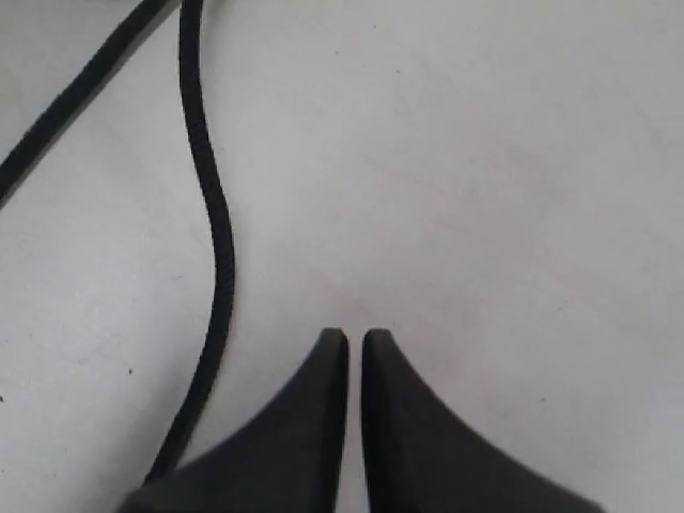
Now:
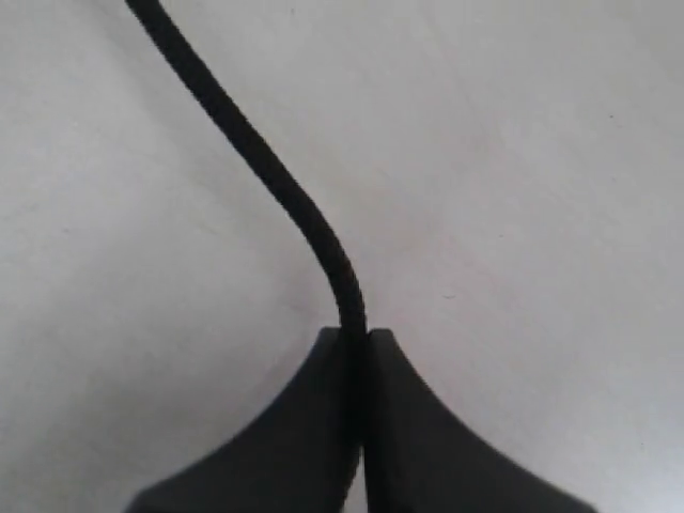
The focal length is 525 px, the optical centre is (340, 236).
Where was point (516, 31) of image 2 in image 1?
[664, 44]
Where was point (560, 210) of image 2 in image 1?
out of view
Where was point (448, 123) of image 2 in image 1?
[617, 126]
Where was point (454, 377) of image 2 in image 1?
[650, 336]
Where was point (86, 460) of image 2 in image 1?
hidden
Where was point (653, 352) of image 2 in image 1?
out of view
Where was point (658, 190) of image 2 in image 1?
out of view
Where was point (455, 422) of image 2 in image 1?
on the gripper
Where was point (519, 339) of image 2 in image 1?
out of view
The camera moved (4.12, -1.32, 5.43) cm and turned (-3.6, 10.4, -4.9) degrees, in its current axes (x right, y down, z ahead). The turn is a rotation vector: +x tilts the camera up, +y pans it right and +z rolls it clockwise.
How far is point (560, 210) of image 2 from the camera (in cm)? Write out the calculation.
In image 1: out of view, so can't triangulate
Estimated depth ≈ 20.3 cm
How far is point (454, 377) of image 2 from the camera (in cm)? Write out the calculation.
In image 1: (650, 336)
Lens distortion: small
With the camera's turn undone = (650, 336) rotated by (3.6, -10.4, 4.9) degrees = (523, 315)
Parallax in x = 523 - 454 = 69 px
Pixels from centre = 523 - 340 = 183 px
Depth = (focal length × move right - pixels from centre × move ahead) / parallax = (525 × 4.12 - 183 × 5.43) / 69 = (2163 - 993.69) / 69 = 1169.31 / 69 = 16.9 cm
